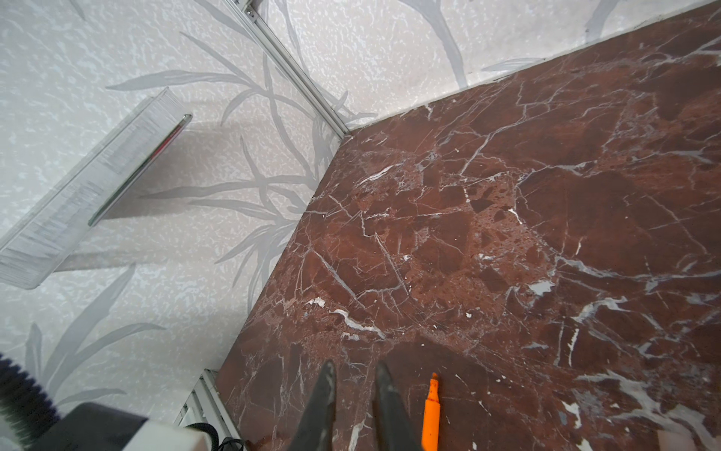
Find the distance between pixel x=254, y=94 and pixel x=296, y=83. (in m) about 0.131 m
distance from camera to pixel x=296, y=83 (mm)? about 722 mm
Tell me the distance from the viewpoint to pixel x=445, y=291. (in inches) about 12.9 in
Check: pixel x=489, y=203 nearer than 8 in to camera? nope
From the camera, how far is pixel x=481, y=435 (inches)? about 9.2 in
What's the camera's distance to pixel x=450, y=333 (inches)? about 11.7 in
